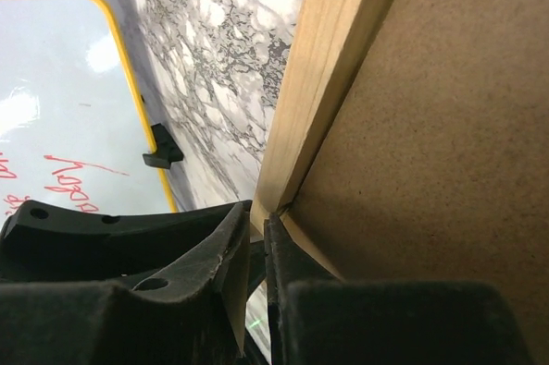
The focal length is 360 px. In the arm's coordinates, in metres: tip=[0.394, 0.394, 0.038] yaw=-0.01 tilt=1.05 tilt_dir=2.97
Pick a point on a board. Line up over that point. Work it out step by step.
Board: at (61, 131)
Going straight down, the gripper lands at: (292, 203)
Offset right in the image ≈ -0.287 m
Offset up in the image ≈ -0.099 m (measured parallel to the ground, though from here the point appears above the landing spot)
Image right, in the arm's axes = (cos(yaw), sin(yaw)) = (cos(-0.01), sin(-0.01)) = (1.000, -0.010)
Image up, in the arm's axes = (-sin(yaw), cos(yaw)) = (0.010, 1.000)
Move = offset right × image right + offset up × image up = -0.287 × (1.000, -0.010) + (-0.099) × (0.010, 1.000) = (-0.288, -0.096) m
Target = tip + move = (0.394, 0.394) + (-0.288, -0.096) = (0.106, 0.298) m
Length of the move = √((-0.288)² + (-0.096)²) = 0.304 m
Lined up already (within 0.02 m)? 0.304 ≥ 0.02, so no
